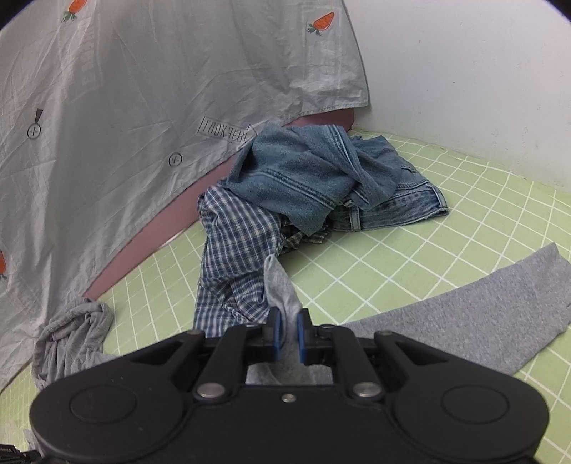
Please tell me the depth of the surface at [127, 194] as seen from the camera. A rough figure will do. Roughly 435 mm.
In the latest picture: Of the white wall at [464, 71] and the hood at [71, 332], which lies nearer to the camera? Should be the white wall.
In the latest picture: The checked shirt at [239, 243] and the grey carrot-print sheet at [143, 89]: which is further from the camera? The grey carrot-print sheet is further.
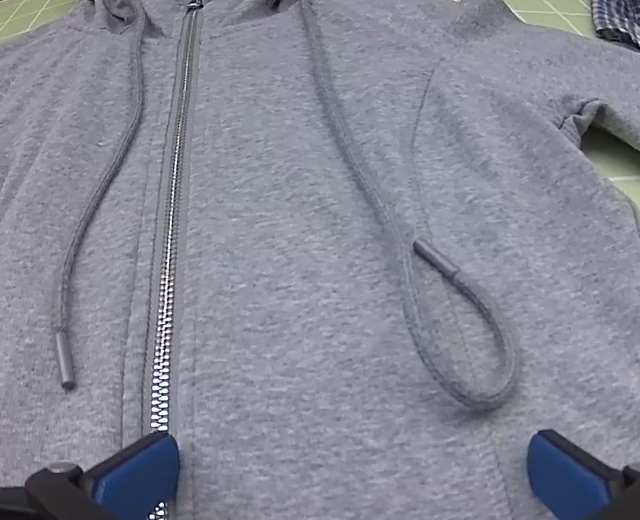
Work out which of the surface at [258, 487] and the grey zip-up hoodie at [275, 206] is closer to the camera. Should be the surface at [258, 487].
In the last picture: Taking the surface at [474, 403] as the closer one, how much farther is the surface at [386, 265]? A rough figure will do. 40 mm.
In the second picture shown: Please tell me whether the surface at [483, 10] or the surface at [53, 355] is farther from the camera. The surface at [483, 10], it's more distant.
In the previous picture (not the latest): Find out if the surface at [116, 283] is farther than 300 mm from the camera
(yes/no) yes
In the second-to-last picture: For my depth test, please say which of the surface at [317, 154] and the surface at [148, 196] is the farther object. The surface at [148, 196] is further away.
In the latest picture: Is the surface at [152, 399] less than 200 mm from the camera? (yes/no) yes
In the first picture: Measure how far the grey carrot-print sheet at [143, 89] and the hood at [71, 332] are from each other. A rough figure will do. Somewhere around 471 mm.
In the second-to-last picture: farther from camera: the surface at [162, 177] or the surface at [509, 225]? The surface at [162, 177] lies farther out.
